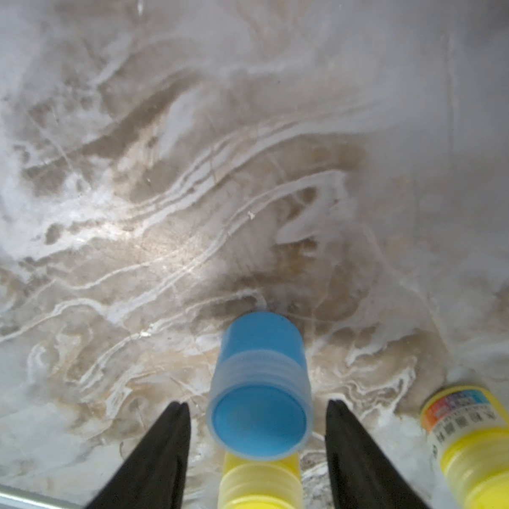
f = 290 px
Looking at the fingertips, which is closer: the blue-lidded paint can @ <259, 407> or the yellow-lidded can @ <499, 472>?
The blue-lidded paint can
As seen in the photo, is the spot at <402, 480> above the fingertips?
No
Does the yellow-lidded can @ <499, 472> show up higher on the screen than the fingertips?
No
